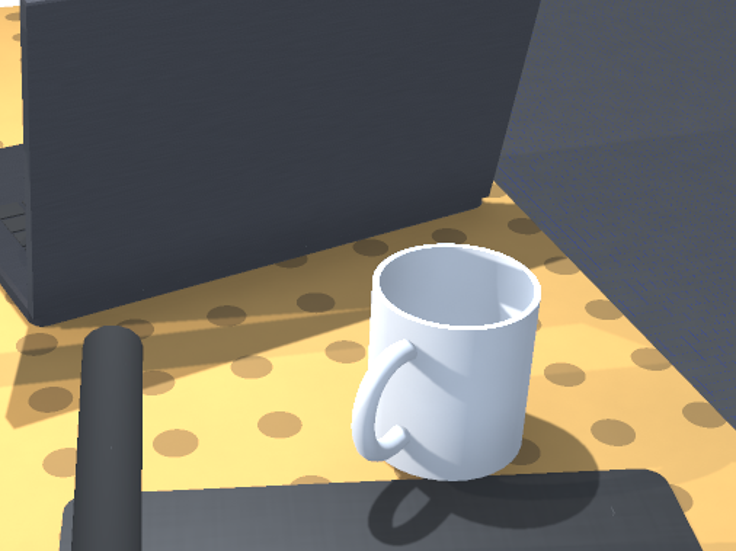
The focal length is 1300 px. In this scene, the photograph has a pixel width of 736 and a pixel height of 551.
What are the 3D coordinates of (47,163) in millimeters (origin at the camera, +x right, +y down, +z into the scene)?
(-155, -54, 625)

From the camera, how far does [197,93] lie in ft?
2.128

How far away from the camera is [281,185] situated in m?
0.723

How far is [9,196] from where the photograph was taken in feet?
2.611

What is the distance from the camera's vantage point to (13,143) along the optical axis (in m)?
0.891

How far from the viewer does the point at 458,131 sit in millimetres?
776

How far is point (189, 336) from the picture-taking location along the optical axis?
2.270 feet

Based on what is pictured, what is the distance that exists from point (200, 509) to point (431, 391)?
11.5cm

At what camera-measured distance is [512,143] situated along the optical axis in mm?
2675

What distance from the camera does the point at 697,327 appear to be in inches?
82.21

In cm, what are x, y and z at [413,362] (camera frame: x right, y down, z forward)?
(2.0, 3.8, 57.0)

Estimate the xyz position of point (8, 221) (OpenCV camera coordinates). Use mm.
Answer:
(-214, -32, 766)

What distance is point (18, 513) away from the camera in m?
0.564
